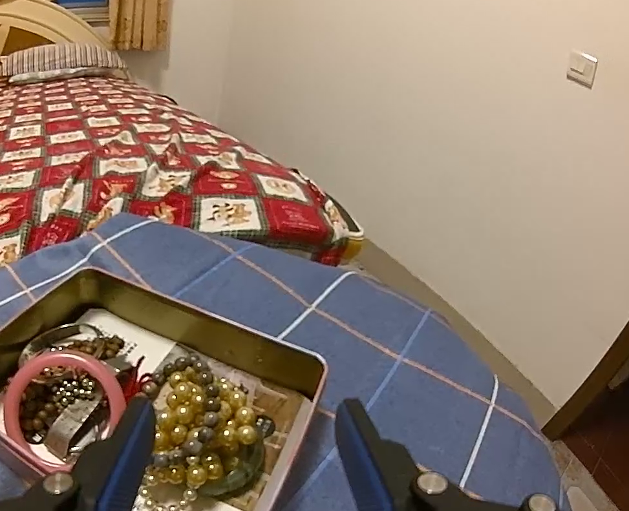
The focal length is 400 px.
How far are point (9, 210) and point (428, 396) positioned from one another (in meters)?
0.490

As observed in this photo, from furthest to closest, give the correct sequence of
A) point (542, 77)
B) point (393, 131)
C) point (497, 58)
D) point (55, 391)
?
point (393, 131) > point (497, 58) > point (542, 77) > point (55, 391)

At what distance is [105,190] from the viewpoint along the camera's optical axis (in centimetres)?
44.7

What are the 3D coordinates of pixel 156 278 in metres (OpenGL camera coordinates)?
(-0.138, -0.018, -0.328)

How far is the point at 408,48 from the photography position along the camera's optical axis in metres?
1.285

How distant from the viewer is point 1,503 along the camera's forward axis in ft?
0.168

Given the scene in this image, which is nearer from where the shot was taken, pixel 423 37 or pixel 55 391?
pixel 55 391

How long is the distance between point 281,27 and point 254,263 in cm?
181.2

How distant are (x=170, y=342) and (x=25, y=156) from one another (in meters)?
0.552

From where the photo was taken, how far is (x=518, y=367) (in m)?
1.177

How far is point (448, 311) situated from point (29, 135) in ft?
4.546

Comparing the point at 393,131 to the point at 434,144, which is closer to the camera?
the point at 434,144

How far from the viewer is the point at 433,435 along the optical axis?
26.2 cm

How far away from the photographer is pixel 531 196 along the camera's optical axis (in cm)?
107.4

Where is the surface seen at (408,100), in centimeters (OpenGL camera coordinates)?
(35.7, 56.6, -134.5)

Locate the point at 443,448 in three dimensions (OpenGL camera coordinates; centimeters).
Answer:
(10.0, -13.4, -25.4)

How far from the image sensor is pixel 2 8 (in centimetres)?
122.7

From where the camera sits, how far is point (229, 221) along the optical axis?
0.479 meters

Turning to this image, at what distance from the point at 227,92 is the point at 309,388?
233.5cm

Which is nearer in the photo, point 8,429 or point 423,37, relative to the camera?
point 8,429

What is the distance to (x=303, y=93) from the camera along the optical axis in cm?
175.3

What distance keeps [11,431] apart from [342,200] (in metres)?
1.612

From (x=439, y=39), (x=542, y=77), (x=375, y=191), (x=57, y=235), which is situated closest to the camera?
(x=57, y=235)
